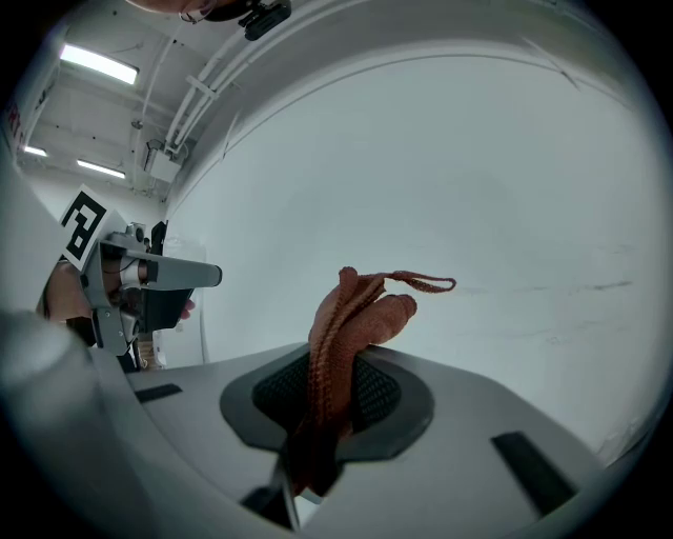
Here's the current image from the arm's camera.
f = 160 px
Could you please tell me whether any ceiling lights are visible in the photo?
Yes, there are.

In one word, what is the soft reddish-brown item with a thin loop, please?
Cloth

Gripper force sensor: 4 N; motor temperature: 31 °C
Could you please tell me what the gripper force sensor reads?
It reads 4 N.

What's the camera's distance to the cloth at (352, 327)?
88 mm

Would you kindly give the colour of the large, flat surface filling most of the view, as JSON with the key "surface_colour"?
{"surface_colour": "white"}

